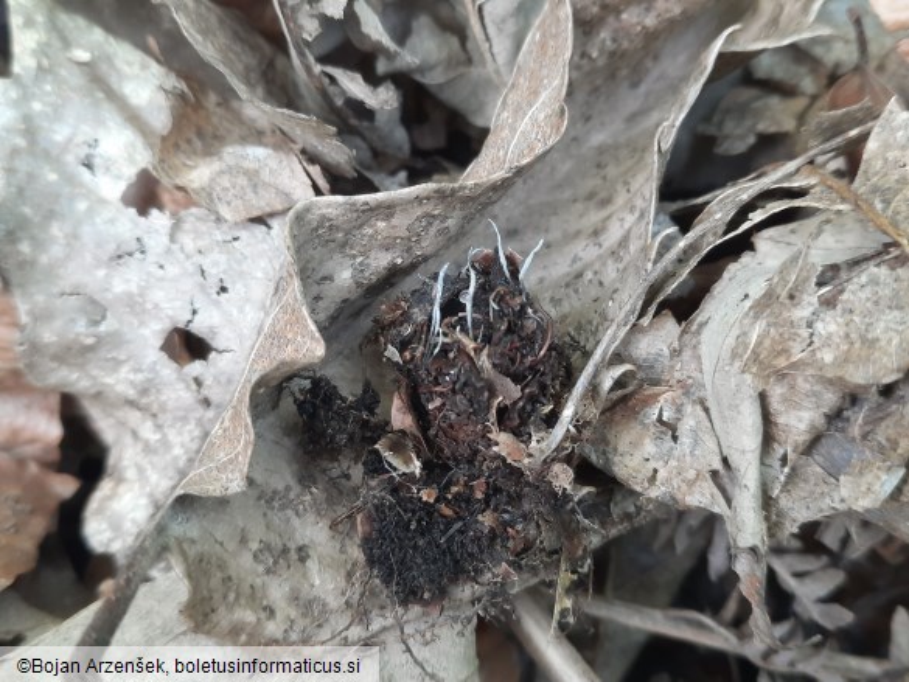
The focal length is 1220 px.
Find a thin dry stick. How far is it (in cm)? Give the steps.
Location: (665, 271)
Edges: (544, 457), (874, 121)
Apparent span = √((874 − 544)² + (457 − 121)²) = 471 px
Actual span ≈ 5.9 cm
Depth = focal length × actual span / apparent span = 1220 × 5.9 / 471 = 15.3 cm
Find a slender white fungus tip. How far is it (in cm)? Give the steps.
Location: (437, 309)
Edges: (434, 354), (442, 266)
Apparent span = √((442 − 434)² + (354 − 266)²) = 88 px
Actual span ≈ 1.1 cm
Depth = focal length × actual span / apparent span = 1220 × 1.1 / 88 = 15.2 cm
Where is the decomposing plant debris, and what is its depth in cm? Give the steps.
Location: (457, 434)
Edges: (442, 595), (476, 250)
Apparent span = √((476 − 442)² + (595 − 250)²) = 347 px
Actual span ≈ 4.4 cm
Depth = focal length × actual span / apparent span = 1220 × 4.4 / 347 = 15.5 cm
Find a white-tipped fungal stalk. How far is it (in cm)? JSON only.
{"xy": [501, 249], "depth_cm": 15.3}
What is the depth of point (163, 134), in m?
0.17
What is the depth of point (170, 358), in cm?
17.2
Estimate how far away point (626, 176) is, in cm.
17.3
